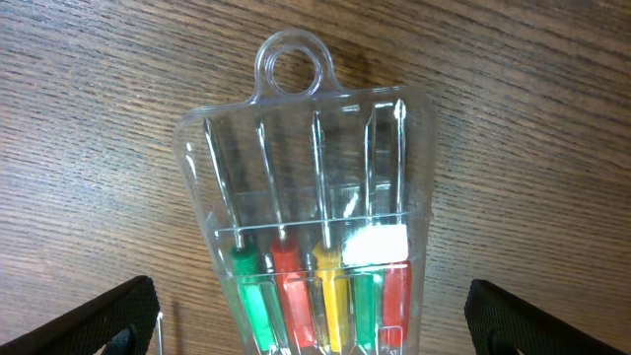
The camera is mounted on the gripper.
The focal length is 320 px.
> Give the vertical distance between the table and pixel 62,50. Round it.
Its height is 0 centimeters.
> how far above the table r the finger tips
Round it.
I'd estimate 3 centimeters.
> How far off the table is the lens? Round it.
The camera is at 10 centimeters.
